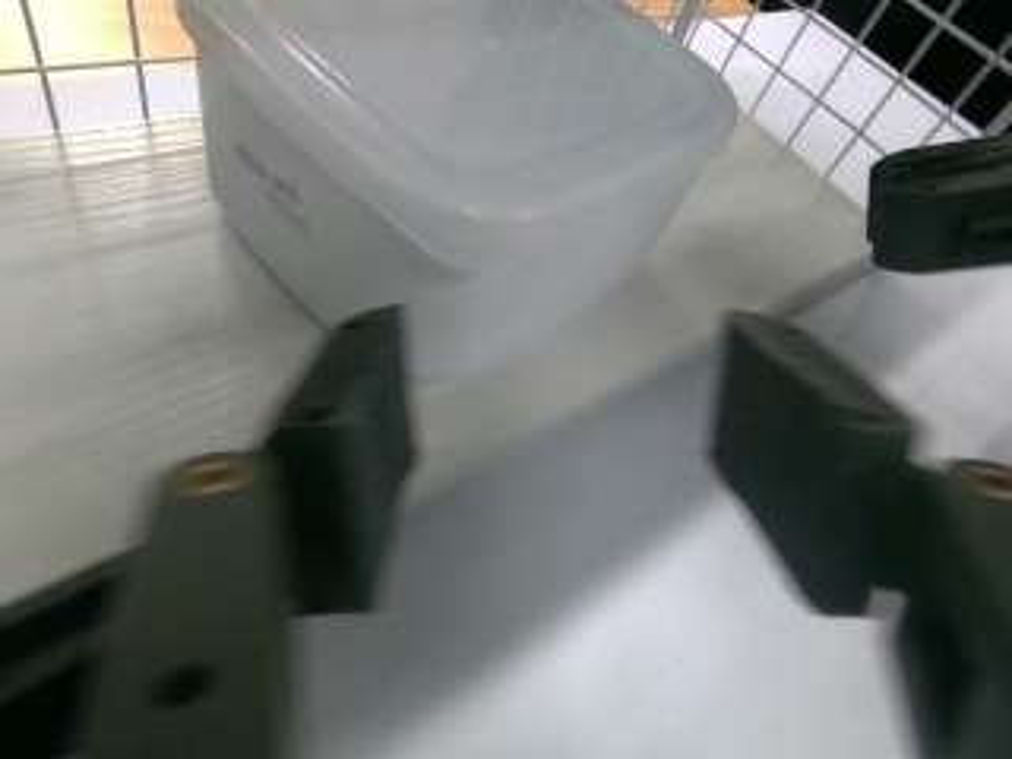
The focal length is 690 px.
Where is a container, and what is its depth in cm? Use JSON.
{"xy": [460, 143], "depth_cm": 14.4}
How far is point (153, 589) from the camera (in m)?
0.061
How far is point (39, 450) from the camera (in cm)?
14.3
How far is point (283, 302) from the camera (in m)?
0.185
